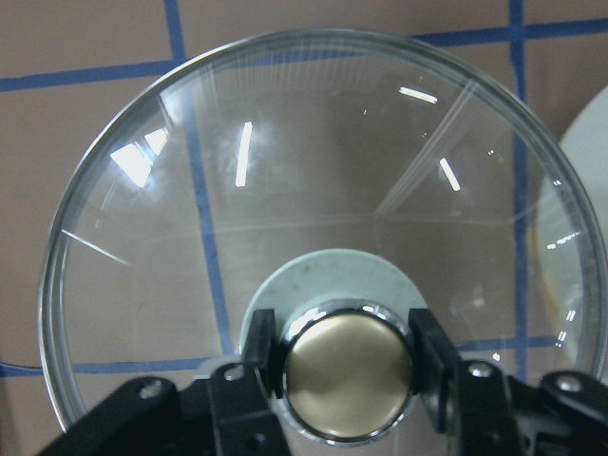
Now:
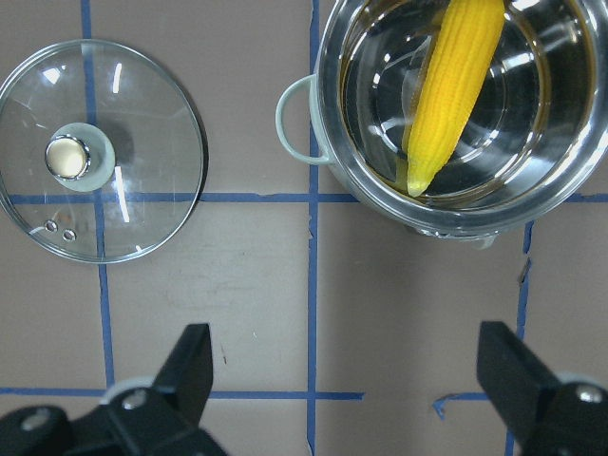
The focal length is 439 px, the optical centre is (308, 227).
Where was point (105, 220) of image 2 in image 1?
hidden
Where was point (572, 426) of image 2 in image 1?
on the gripper
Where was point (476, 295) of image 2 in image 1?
out of view
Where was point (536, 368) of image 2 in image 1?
on the gripper
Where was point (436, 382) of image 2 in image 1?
out of view
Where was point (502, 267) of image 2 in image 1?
out of view
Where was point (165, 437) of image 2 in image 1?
on the gripper
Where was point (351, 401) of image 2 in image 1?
out of view
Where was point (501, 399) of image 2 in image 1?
on the gripper
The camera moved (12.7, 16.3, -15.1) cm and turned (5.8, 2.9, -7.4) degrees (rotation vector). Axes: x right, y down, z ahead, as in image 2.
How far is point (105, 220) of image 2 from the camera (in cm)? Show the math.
Match in image 1: hidden, so can't triangulate
Depth ≈ 48.5 cm
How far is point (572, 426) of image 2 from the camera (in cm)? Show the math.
Match in image 1: it moves with the camera, so can't triangulate
Depth ≈ 9.1 cm
